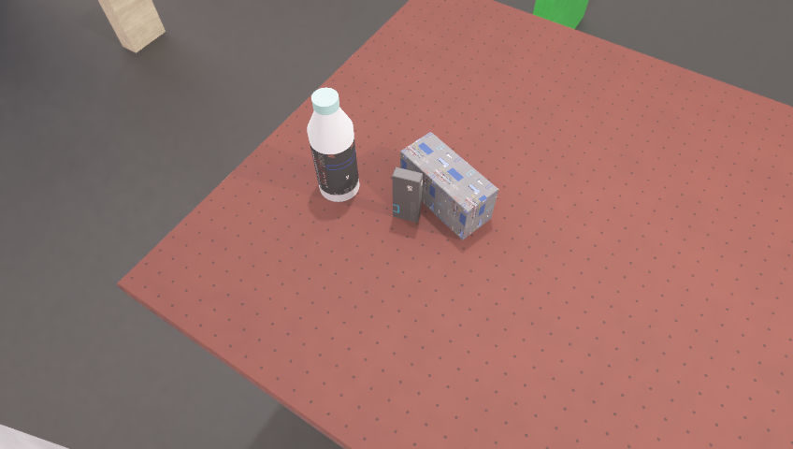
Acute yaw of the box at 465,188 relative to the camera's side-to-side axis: 50 deg
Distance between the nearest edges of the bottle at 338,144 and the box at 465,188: 5.6 cm
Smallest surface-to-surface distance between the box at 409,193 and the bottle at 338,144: 5.9 cm
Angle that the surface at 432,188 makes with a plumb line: 0 deg
